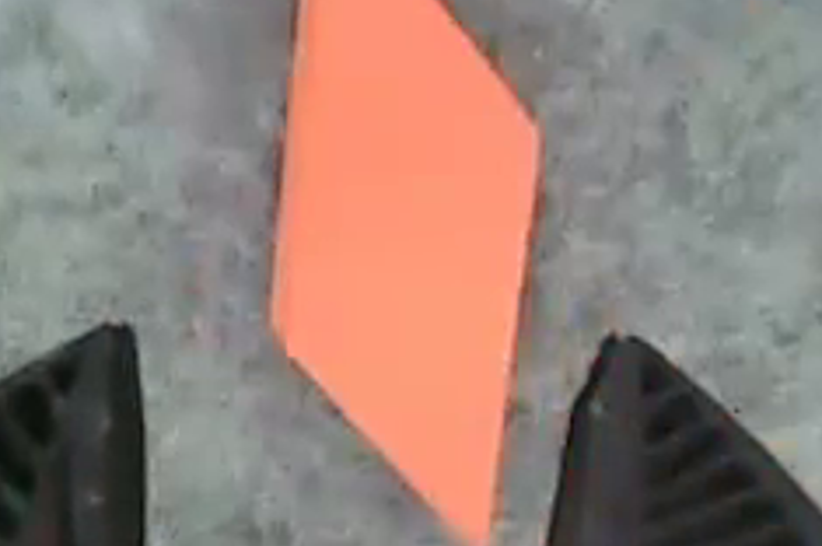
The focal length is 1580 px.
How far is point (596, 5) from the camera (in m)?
0.173
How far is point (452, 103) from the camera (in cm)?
16.6
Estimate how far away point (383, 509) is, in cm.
18.3
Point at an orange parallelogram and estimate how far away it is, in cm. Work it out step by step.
Position in the image: (407, 215)
Edge pixels: (279, 201), (537, 225)
Size in the image = √((537 - 279)² + (225 - 201)²) = 259 px
True size ≈ 2.8 cm
Distance from the camera = focal length × true size / size in the image = 1580 × 2.8 / 259 = 17.1 cm
